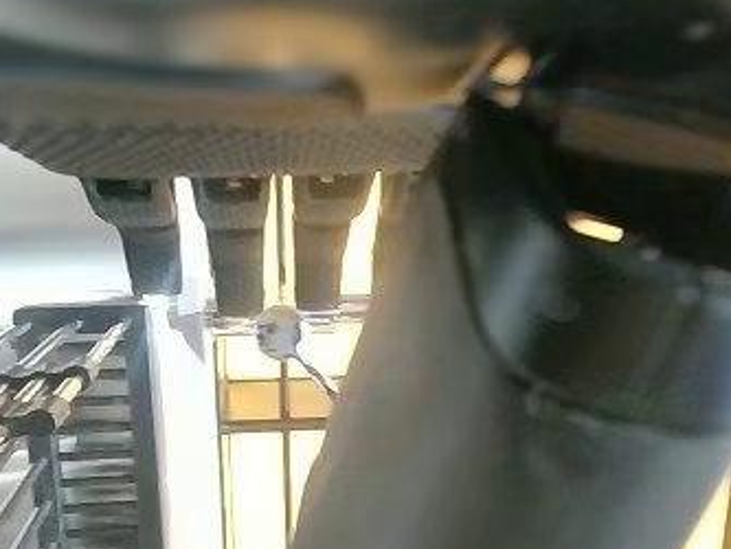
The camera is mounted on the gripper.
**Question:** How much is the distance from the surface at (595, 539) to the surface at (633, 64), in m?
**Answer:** Roughly 0.039 m

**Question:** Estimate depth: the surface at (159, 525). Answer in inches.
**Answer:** Roughly 17.9 in

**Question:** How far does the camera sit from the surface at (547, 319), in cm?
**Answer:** Roughly 5.1 cm

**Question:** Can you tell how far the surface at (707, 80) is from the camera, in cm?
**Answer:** Roughly 6.0 cm

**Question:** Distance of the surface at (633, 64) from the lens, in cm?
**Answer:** Roughly 5.9 cm

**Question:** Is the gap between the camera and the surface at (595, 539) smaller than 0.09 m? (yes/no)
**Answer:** Yes

